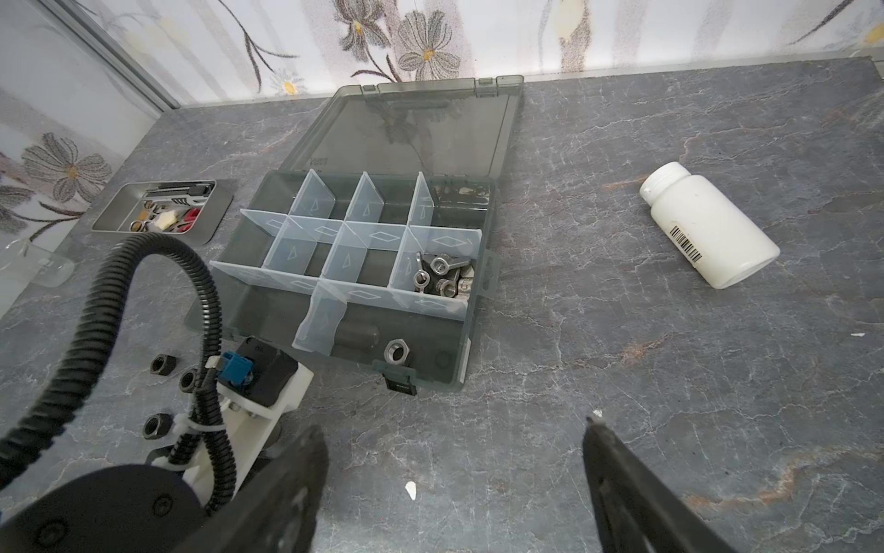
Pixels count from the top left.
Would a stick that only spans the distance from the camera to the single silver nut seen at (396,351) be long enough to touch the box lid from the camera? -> no
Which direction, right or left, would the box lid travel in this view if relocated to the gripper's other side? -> right
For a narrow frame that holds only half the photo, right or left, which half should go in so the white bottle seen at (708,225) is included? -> right
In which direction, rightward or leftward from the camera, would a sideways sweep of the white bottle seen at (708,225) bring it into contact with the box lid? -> leftward
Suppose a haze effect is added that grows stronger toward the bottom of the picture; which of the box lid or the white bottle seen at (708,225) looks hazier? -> the white bottle
